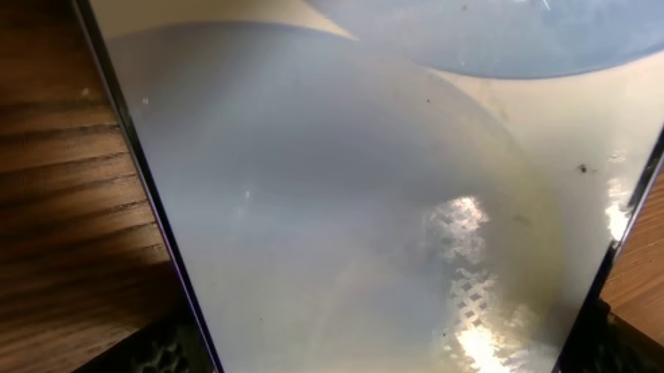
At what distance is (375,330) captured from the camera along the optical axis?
100mm

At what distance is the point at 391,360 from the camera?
0.350ft

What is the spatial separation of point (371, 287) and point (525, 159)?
4.0 cm

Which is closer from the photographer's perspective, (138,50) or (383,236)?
(138,50)

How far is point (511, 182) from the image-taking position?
76 millimetres

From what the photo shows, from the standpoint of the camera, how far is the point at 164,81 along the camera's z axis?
6.6cm

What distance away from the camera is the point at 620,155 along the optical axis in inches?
2.85

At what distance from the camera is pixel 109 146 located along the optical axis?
2.79 inches

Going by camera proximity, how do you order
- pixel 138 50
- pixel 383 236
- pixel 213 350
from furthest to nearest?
pixel 213 350 > pixel 383 236 > pixel 138 50

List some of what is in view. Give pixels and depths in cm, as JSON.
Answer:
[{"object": "phone", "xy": [368, 189], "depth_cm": 7.7}]

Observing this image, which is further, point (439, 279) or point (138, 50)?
point (439, 279)

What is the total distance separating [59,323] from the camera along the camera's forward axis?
0.09 m

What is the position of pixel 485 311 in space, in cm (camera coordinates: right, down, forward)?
(3.5, 2.8, 9.6)

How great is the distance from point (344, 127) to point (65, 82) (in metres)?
0.04

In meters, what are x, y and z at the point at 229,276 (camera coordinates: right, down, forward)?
(-0.020, 0.018, 0.090)

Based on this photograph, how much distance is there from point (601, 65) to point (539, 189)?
24 millimetres

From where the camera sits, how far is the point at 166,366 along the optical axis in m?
0.08
